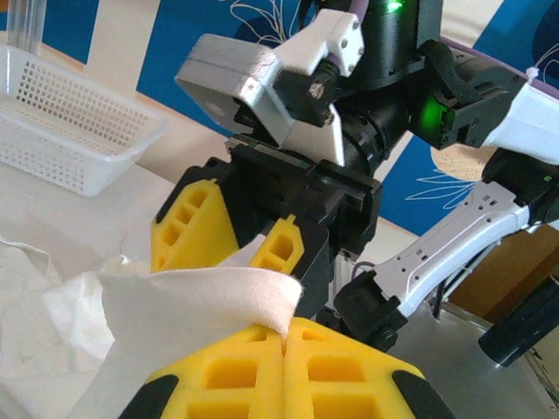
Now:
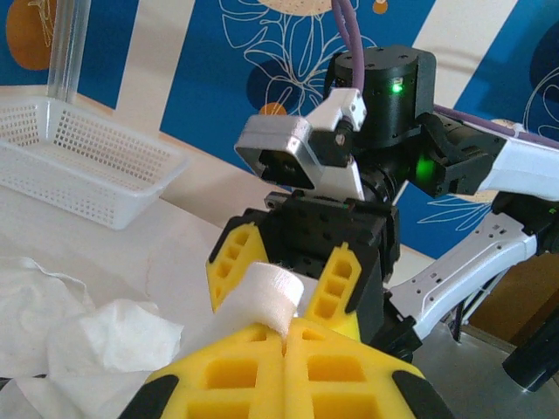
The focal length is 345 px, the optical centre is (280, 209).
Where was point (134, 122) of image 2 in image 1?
[107, 80]
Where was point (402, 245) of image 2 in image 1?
[386, 222]
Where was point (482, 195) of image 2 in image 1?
[473, 173]
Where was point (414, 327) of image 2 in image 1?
[399, 308]
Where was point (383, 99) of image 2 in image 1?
moved
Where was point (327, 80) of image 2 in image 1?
moved
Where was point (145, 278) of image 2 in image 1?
[118, 249]
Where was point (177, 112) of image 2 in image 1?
[156, 70]
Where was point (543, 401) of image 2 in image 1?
[513, 375]
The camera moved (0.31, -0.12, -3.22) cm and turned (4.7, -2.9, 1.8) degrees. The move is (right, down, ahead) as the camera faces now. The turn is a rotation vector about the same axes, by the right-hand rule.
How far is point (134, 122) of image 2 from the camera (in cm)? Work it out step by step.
Same point in image 1: (107, 80)
Lens distortion: small
Without the rotation = (107, 80) rotated by (-4.7, 2.9, -1.8) degrees = (129, 119)
Disparity in x = 129 - 134 = -5 px, too small to triangulate
Depth by eye: about 77.2 cm
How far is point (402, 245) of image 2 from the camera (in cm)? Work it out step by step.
Same point in image 1: (386, 222)
Lens distortion: small
Without the rotation = (386, 222) rotated by (-4.7, 2.9, -1.8) degrees = (407, 247)
Disparity in x = 407 - 402 = 5 px, too small to triangulate
Depth by eye: about 76.2 cm
